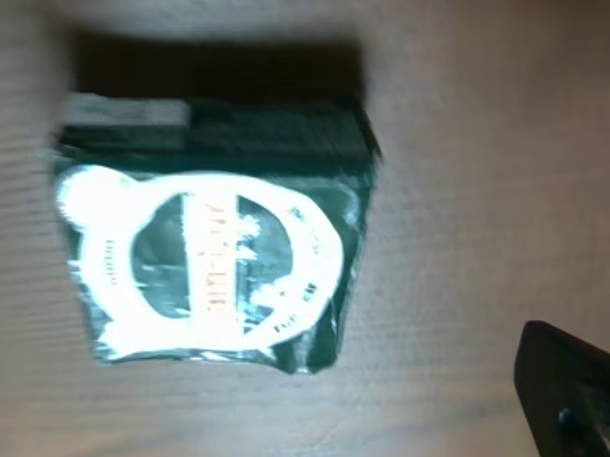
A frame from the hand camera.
To point right at the dark green shrink-wrapped box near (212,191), the image-frame shift for the gripper is up.
